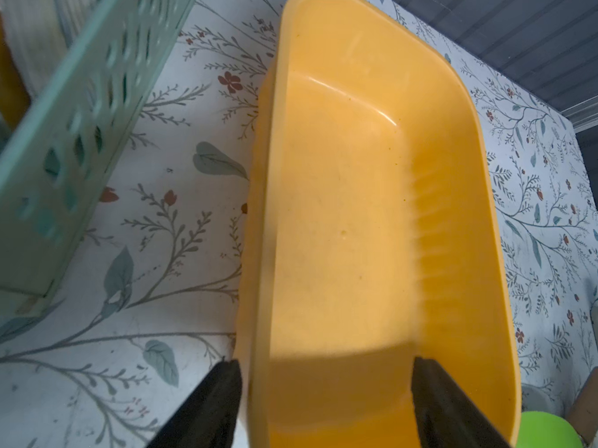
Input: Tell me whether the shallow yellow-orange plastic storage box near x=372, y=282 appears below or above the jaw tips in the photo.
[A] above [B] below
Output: A
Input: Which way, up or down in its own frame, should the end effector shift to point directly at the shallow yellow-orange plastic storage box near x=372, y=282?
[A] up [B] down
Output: B
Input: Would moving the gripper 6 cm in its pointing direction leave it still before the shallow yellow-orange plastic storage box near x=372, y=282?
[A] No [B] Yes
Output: B
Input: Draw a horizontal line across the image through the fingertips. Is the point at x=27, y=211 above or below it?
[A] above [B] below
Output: A
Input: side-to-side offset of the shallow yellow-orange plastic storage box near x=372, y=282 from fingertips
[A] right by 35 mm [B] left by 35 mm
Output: A
